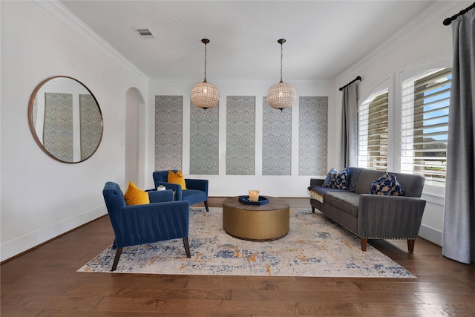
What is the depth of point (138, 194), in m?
2.338
